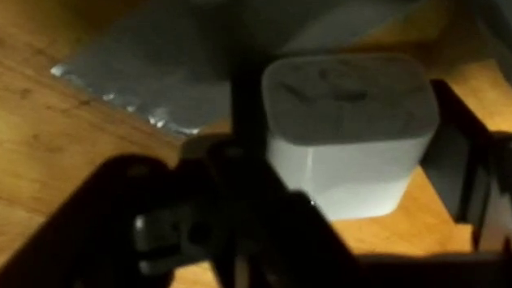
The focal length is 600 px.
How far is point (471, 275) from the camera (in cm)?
9.2
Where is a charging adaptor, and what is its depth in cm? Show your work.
Location: (338, 175)
Edges: (267, 142), (436, 129)
Span in pixels = sqrt((436 - 267)^2 + (142 - 129)^2) = 169 px
True span: about 4.1 cm
Distance = focal length * true span / span in pixels = 600 * 4.1 / 169 = 14.6 cm
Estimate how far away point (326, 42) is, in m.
0.155
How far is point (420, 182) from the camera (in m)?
0.226
